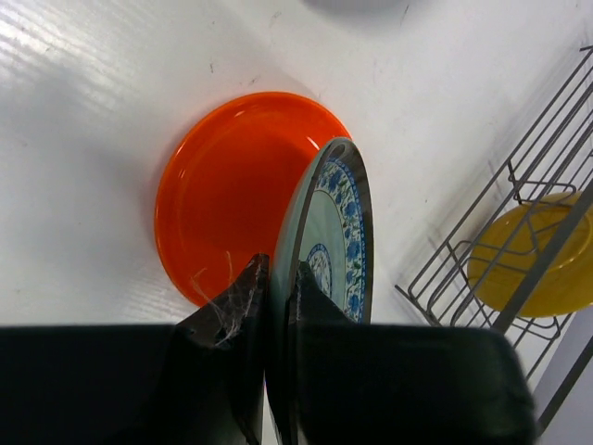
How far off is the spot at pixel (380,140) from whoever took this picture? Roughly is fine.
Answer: around 11 inches
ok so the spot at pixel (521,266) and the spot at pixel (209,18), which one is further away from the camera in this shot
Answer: the spot at pixel (521,266)
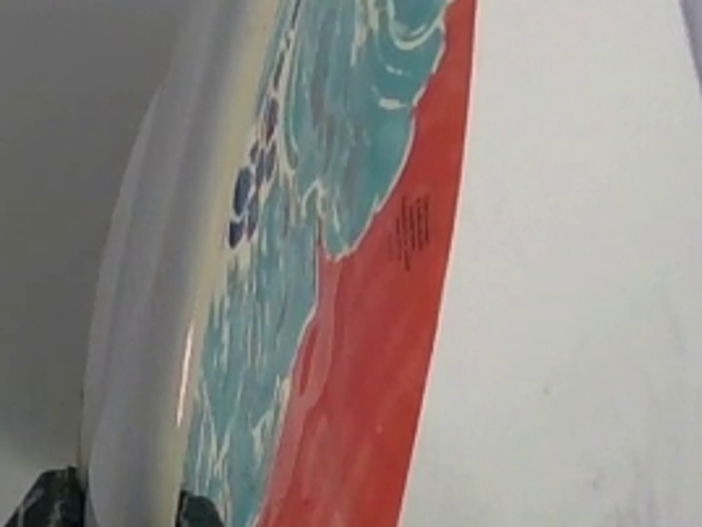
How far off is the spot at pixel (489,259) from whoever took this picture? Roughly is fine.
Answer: around 14 inches
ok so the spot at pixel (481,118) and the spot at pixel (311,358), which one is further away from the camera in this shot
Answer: the spot at pixel (481,118)
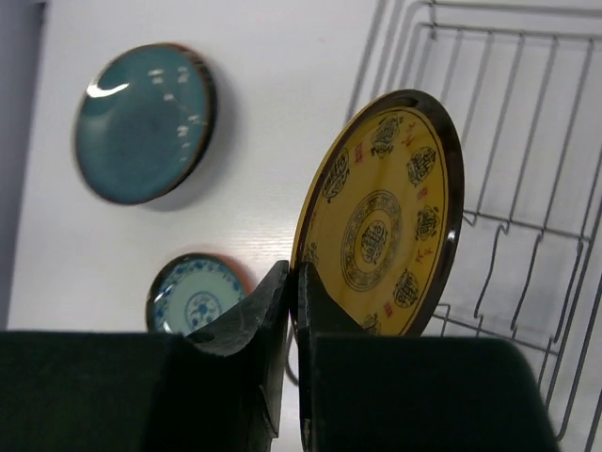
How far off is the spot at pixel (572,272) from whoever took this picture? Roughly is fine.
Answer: around 14 inches
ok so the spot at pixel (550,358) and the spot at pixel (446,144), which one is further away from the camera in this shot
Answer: the spot at pixel (550,358)
